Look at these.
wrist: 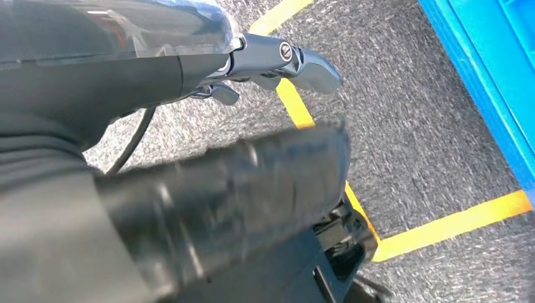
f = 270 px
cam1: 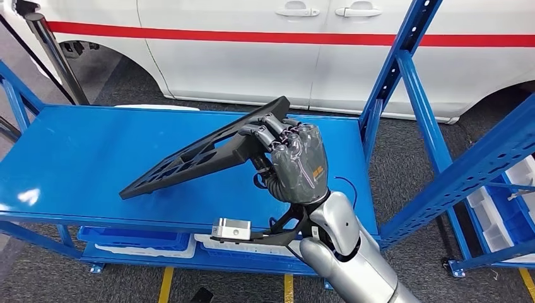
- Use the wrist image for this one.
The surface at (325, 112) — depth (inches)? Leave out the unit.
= 12.0
